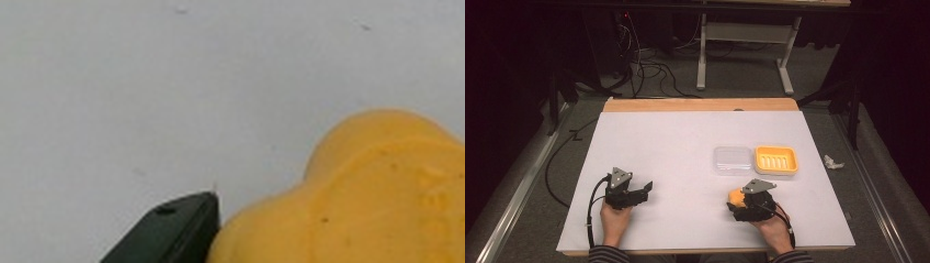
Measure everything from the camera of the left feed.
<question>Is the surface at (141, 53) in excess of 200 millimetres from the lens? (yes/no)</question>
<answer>No</answer>
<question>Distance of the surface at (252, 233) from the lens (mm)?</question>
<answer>70 millimetres</answer>
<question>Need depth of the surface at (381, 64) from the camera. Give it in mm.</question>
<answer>144 millimetres</answer>
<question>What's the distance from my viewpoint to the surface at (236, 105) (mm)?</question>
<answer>144 millimetres</answer>
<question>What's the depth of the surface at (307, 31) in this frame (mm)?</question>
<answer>153 millimetres</answer>
